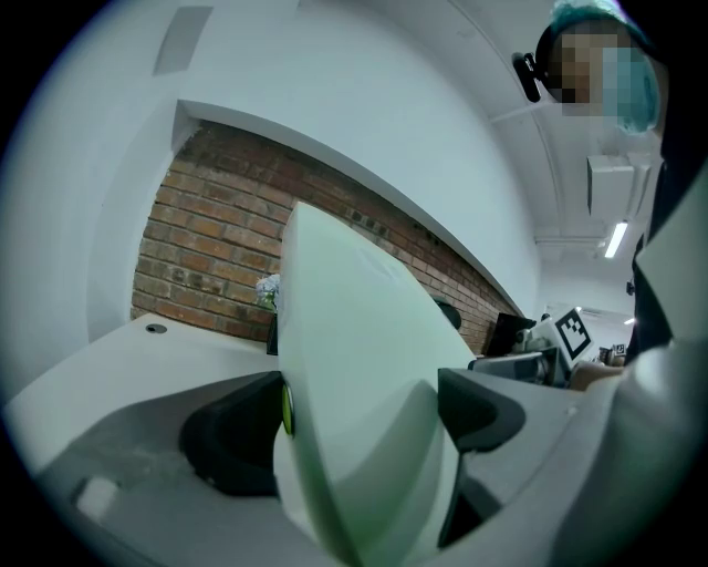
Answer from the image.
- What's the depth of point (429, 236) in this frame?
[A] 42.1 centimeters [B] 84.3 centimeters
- [B] 84.3 centimeters
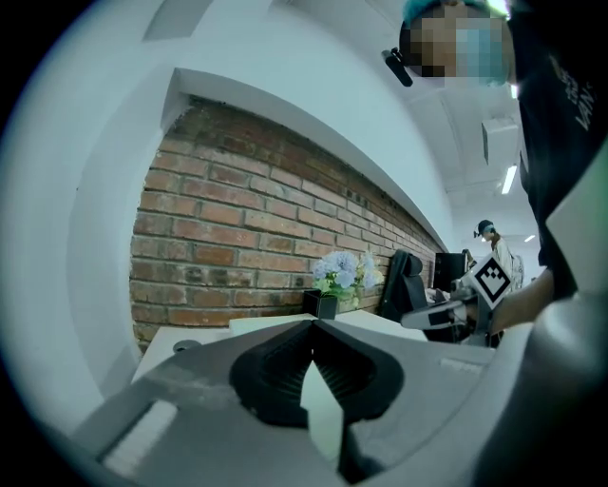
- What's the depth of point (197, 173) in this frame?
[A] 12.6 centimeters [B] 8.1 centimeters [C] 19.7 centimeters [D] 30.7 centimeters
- [D] 30.7 centimeters
